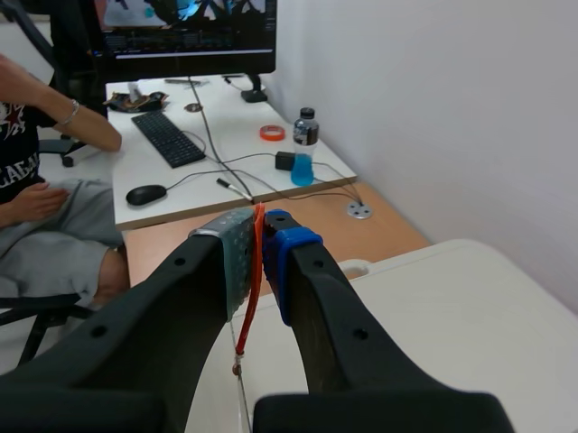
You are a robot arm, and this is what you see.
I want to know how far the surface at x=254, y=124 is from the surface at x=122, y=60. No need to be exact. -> Somewhere around 19 in.
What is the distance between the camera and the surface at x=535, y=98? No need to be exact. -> I'd estimate 22 in.
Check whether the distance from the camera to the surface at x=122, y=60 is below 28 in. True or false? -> false
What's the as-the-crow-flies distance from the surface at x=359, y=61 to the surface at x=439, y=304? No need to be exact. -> About 29 in.
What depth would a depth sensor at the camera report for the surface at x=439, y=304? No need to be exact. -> Looks like 19 in.
